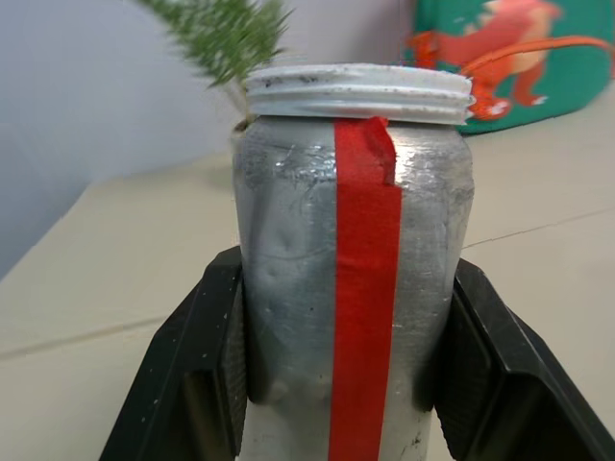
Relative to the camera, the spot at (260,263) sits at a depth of 0.067 m.
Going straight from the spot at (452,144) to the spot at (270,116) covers 0.032 m.
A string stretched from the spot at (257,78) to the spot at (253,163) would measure 0.015 m.
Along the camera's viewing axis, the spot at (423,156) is 0.061 m out.
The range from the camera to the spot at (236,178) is 0.069 m.
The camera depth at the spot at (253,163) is 0.065 m.
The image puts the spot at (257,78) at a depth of 0.065 m.
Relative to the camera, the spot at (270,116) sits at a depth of 0.067 m.
